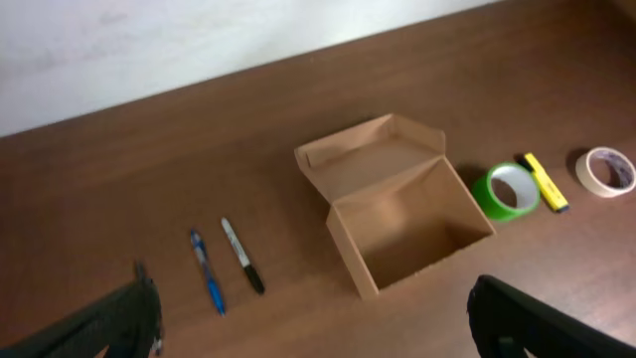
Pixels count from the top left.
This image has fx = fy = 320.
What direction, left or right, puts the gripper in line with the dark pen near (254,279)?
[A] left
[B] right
A
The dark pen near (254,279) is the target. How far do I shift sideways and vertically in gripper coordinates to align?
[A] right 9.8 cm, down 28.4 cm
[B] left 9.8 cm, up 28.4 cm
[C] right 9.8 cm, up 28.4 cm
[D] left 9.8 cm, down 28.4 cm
D
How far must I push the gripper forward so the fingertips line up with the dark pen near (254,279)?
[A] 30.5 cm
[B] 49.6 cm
A
